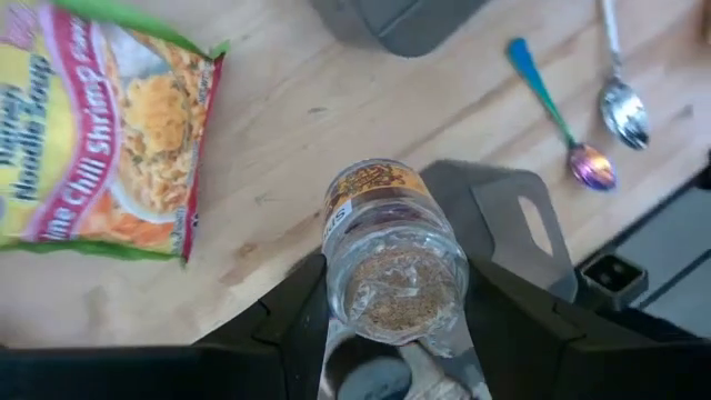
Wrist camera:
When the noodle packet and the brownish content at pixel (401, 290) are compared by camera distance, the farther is the noodle packet.
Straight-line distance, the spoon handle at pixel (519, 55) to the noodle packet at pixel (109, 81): 0.272 metres.
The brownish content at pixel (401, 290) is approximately 0.029 metres in width.
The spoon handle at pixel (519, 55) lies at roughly 0.278 metres from the camera.
